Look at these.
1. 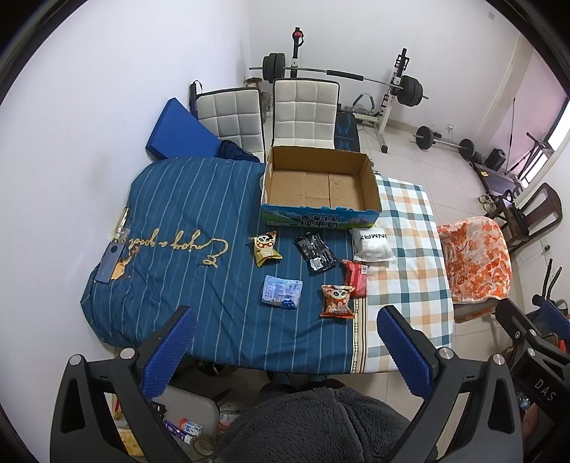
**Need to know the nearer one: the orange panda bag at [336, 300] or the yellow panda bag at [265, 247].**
The orange panda bag.

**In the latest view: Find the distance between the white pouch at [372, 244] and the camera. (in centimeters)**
Approximately 58.0 cm.

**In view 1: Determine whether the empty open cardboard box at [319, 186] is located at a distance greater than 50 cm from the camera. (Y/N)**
Y.

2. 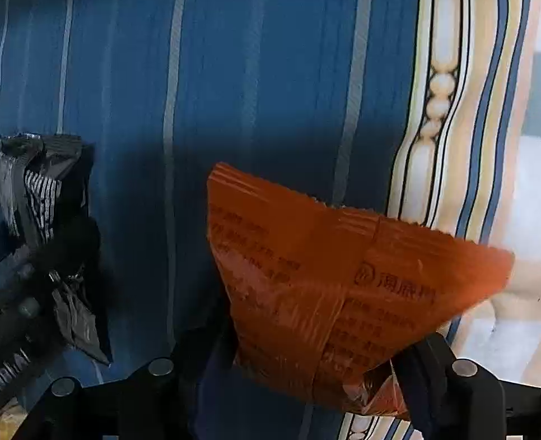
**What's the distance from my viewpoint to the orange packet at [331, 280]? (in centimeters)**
Approximately 7.7 cm.

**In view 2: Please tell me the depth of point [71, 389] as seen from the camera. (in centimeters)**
Approximately 7.1 cm.

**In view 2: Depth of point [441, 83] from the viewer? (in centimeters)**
Approximately 9.1 cm.

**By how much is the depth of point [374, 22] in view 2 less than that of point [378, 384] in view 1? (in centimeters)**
91.0 cm.

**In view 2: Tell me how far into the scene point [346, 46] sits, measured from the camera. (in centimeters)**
Approximately 9.6 cm.

